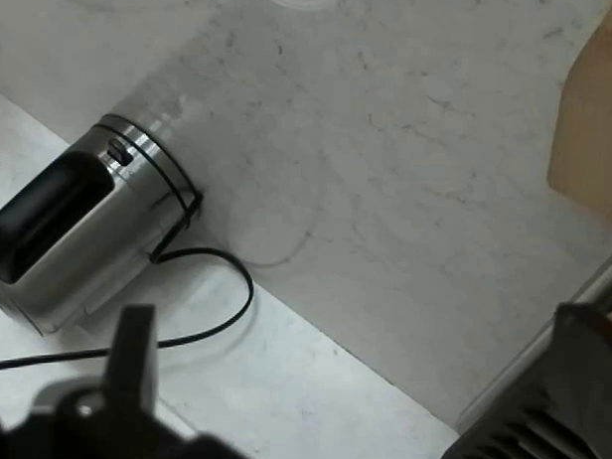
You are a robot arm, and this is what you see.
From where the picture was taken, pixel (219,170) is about 612 millimetres away.
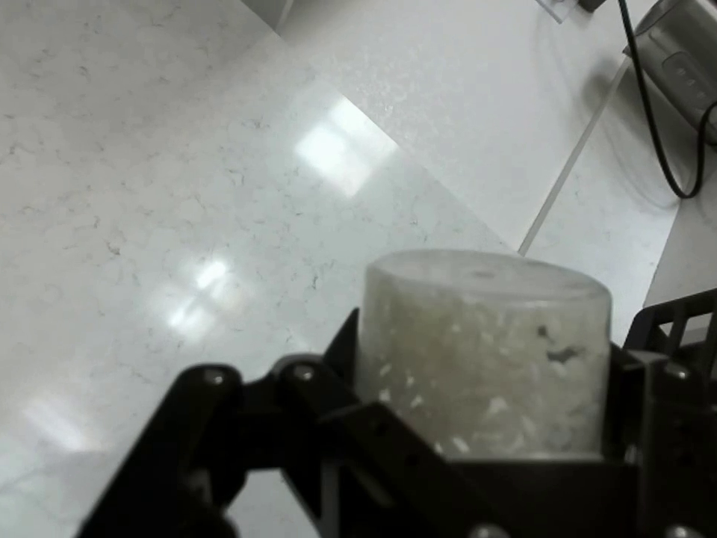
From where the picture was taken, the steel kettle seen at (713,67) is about 643 millimetres away.
